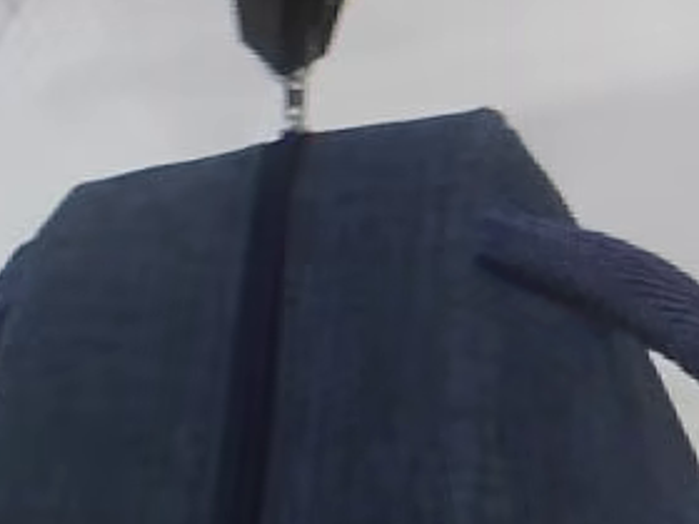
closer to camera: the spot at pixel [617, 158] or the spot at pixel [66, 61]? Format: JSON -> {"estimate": "spot at pixel [617, 158]"}
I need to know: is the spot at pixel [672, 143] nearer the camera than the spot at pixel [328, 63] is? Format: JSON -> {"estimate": true}
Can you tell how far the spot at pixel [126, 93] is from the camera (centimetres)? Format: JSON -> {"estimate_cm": 68.5}
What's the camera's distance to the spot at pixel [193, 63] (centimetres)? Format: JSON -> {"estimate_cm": 68.0}
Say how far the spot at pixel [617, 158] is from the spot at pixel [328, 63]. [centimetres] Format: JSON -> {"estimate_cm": 18.3}
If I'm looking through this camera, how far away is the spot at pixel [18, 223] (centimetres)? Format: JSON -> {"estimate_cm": 63.7}
